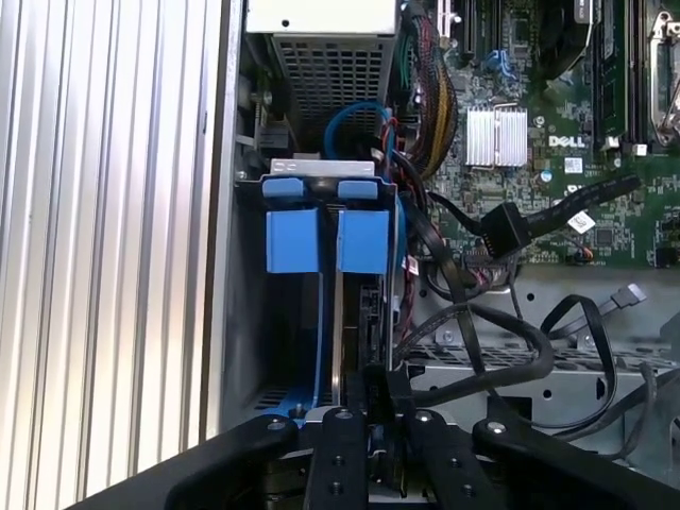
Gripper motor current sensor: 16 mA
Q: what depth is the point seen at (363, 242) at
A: Approximately 17.4 cm.
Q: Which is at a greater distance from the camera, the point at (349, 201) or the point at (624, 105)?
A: The point at (624, 105).
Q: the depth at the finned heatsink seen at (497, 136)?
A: Approximately 30.3 cm.
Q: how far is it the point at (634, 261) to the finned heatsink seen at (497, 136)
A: Approximately 13.7 cm.
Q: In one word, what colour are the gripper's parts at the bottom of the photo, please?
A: Black
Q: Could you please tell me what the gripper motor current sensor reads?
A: The gripper motor current sensor reads 16 mA.
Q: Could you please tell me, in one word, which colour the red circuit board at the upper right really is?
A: Green
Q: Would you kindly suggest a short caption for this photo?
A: Inside an open desktop computer
